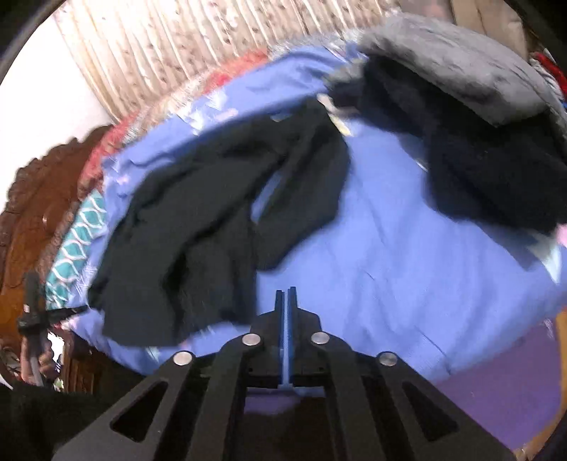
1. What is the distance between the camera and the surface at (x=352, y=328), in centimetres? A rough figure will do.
~22 centimetres.
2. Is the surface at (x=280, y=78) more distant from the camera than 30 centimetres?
Yes.
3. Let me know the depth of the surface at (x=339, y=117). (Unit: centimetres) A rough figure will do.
~49 centimetres.
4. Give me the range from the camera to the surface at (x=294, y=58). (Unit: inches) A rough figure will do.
~22 inches.
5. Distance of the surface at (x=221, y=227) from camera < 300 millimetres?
No.
